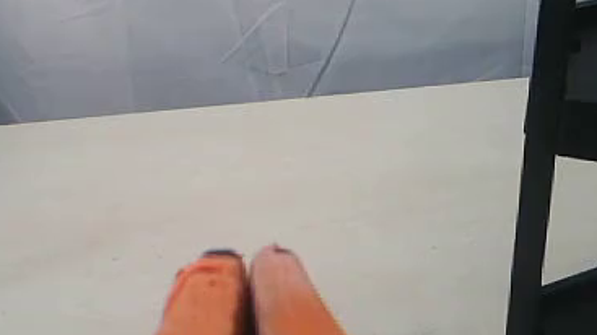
[request] Left or right: where is the rack post at pixel column 549, row 129 relative to the jaws?
[reply] right
[request] Distance from the jaw tips to the rack post at pixel column 549, row 129 along the approach axis?
[reply] 14.2 cm
